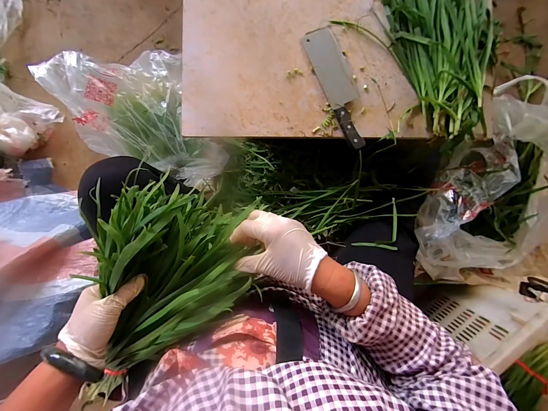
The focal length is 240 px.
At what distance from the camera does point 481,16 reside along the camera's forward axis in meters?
0.510

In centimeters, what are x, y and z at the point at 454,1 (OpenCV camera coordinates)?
(37.8, -42.9, 51.3)

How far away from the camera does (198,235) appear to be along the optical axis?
33.8cm

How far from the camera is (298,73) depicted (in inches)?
21.16

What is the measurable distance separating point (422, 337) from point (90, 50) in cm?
128.2

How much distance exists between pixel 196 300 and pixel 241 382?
0.432 feet

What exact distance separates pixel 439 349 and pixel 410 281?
246 mm

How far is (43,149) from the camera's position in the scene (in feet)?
2.933

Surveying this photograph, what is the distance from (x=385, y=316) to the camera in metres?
0.293

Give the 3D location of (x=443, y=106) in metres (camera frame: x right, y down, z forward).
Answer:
(0.328, -0.191, 0.475)

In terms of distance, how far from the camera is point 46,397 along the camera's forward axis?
0.259 m

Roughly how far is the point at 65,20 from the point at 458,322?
1644 millimetres

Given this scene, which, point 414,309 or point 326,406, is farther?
point 414,309

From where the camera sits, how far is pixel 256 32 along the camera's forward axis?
0.542 metres

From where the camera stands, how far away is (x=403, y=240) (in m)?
0.541

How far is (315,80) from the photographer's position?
536 mm

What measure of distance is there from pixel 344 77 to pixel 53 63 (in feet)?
1.979

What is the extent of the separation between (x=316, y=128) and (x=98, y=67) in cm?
47.2

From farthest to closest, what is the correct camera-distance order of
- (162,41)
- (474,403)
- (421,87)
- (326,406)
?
(162,41), (421,87), (474,403), (326,406)

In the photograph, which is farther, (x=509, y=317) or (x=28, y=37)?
(x=28, y=37)

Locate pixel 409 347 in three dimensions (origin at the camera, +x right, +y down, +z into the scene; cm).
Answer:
(16.7, 17.6, 30.2)

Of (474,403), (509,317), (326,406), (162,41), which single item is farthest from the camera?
(162,41)
